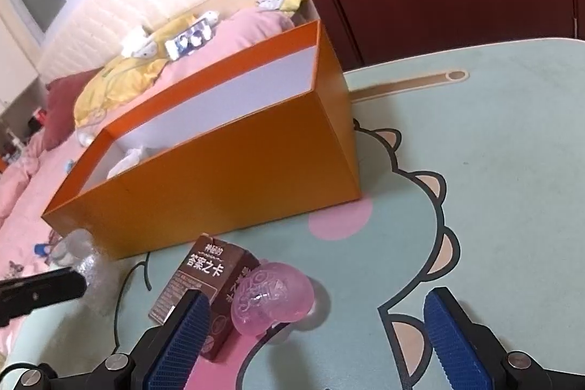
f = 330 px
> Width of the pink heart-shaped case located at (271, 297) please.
Something like 3.8 centimetres.
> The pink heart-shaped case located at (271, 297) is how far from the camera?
Approximately 13.7 centimetres.
